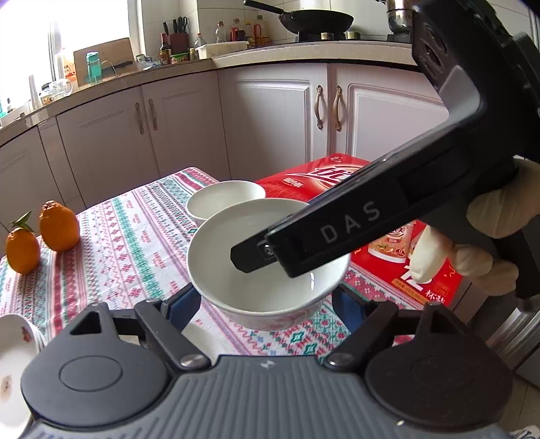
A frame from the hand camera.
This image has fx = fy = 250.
camera depth of pixel (389, 134): 23.3 inches.
camera depth of pixel (277, 195): 18.2 inches.
depth offset pixel (340, 149) relative to pixel (327, 424): 28.0 inches.
the white bowl at (236, 287) camera depth: 6.9 inches.
pixel (123, 169) or pixel (146, 194) farther away: Pixel (123, 169).
3D dist pixel (277, 195) to the white bowl at (236, 287): 12.1 inches.
pixel (275, 124) camera depth: 35.3 inches.
